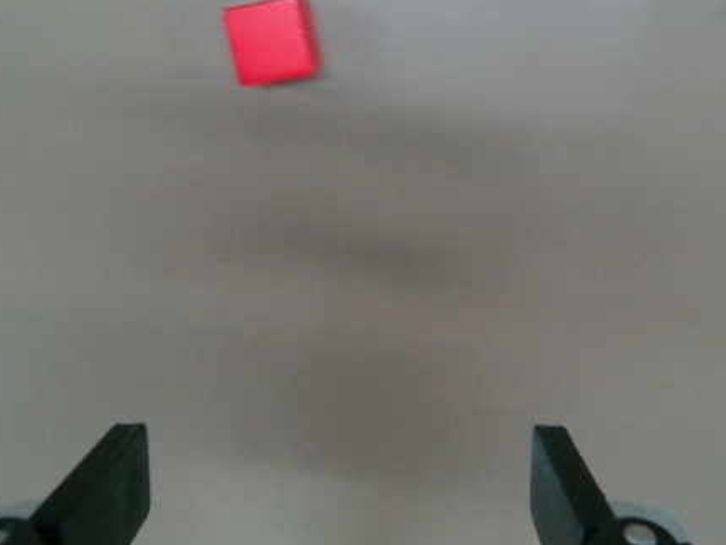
Question: How far off are the gripper fingertips from the red block at (268, 42)?
Answer: From the fingertips, the distance to the red block at (268, 42) comes to 300 millimetres.

